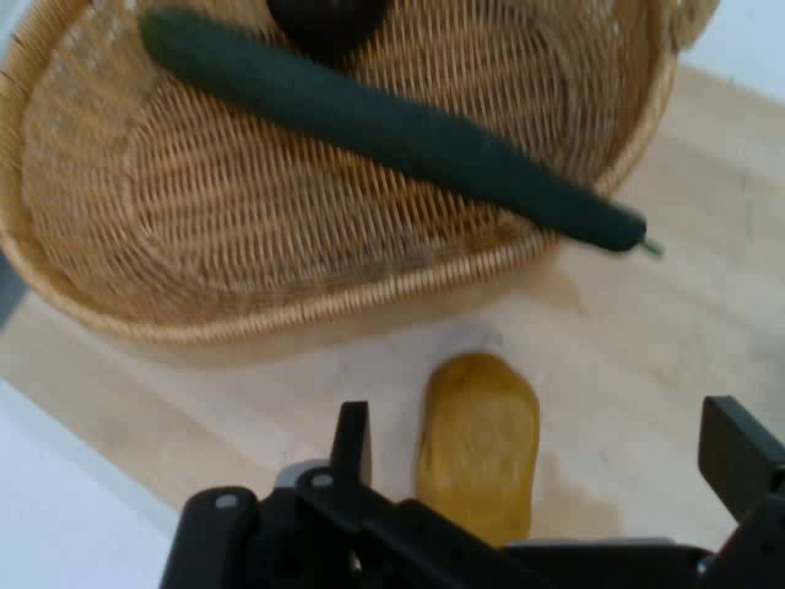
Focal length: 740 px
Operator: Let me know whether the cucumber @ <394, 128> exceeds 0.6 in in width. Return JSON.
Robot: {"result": true}
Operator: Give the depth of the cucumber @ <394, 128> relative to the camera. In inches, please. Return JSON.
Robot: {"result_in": 13.9}
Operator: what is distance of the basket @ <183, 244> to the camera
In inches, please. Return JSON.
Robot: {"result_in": 17.2}
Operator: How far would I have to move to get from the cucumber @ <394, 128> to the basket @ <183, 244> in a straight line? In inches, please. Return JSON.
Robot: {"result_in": 6.2}
